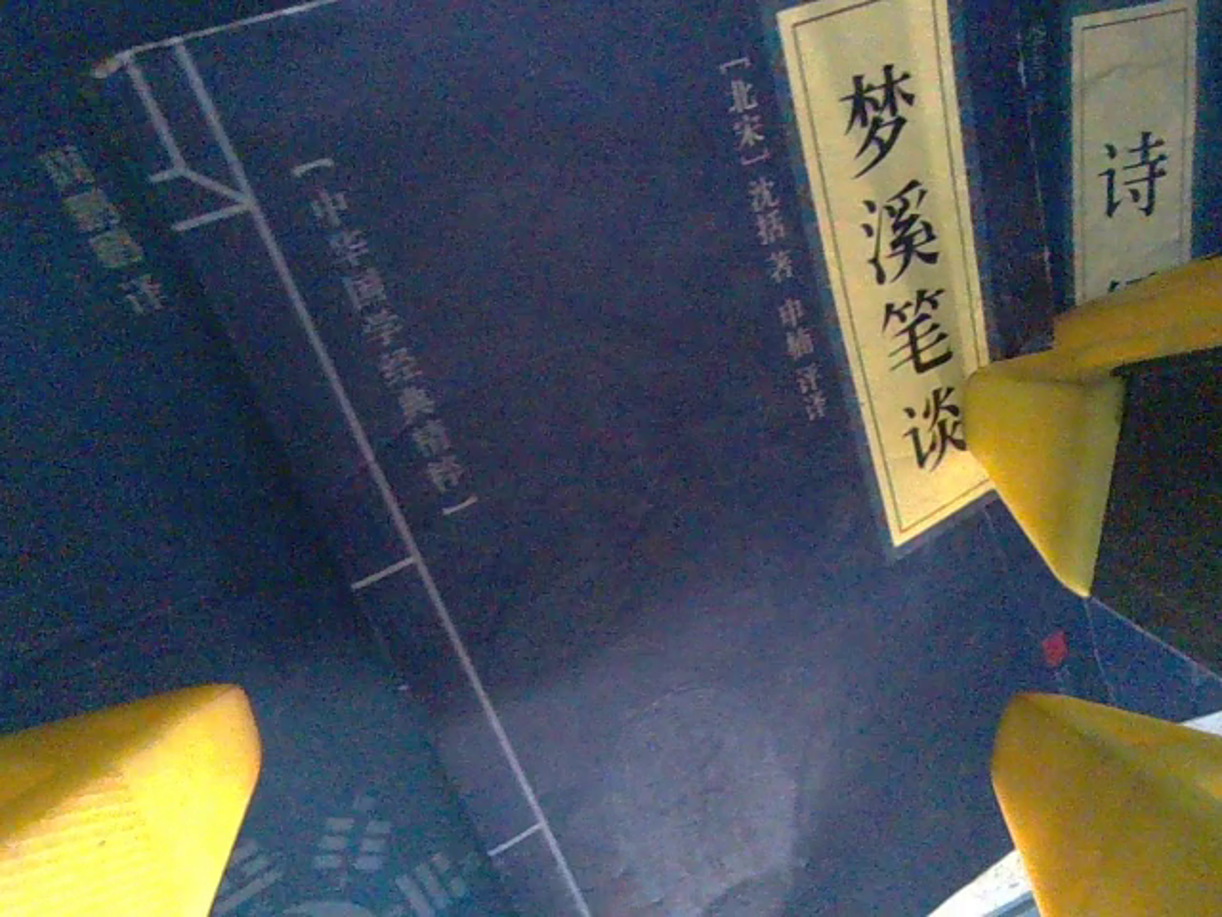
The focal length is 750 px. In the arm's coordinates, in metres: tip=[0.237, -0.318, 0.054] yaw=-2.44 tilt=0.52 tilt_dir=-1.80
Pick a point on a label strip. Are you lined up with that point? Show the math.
Label strip: pixel (888, 268)
Going straight down, the gripper lands at: (564, 664)
Offset right in the picture ≈ 0.056 m
Offset up in the picture ≈ 0.060 m
Picture right, in the arm's axes = (cos(yaw), sin(yaw)) = (cos(-2.44), sin(-2.44)) = (-0.764, -0.645)
Picture up, in the arm's axes = (-sin(yaw), cos(yaw)) = (0.645, -0.764)
Move = offset right * picture right + offset up * picture up = 0.056 * (-0.764, -0.645) + 0.060 * (0.645, -0.764) = (-0.004, -0.082) m
Target = tip + move = (0.237, -0.318) + (-0.004, -0.082) = (0.233, -0.400) m
Distance to move = sqrt((-0.004)^2 + (-0.082)^2) = 0.082 m
Lined up (within 0.02 m)? 0.082 >= 0.02, so no
